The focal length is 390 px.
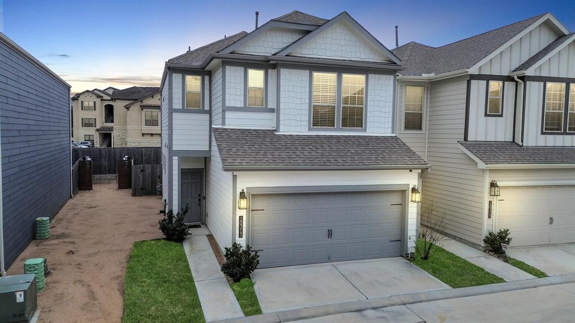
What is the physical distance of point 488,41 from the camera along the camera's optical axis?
47.9ft

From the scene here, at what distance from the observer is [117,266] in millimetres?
10359

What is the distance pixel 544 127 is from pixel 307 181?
30.0ft

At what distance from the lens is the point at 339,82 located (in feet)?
40.4

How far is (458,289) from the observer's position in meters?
9.44

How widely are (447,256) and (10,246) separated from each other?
40.3 ft

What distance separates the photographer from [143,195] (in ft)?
69.6

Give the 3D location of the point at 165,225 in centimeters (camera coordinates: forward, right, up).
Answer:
(1274, -401, -210)

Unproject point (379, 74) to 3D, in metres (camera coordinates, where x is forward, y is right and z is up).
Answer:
(12.59, 2.98, 2.84)

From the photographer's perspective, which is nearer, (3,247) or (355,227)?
(3,247)

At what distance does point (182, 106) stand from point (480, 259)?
10.8m

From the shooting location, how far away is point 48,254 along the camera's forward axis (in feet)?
36.8

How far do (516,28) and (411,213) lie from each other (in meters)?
8.32

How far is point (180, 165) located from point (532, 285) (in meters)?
11.4

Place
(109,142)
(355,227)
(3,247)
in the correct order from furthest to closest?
(109,142), (355,227), (3,247)

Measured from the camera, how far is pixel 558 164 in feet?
41.9

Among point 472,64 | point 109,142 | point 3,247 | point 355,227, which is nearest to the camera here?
point 3,247

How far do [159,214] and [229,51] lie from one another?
27.9 ft

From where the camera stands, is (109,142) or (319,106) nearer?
(319,106)

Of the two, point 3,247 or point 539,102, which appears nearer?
point 3,247

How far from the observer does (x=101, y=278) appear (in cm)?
949

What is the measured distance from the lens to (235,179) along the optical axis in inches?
396

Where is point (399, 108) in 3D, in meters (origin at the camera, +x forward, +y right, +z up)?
(15.00, 4.34, 2.05)
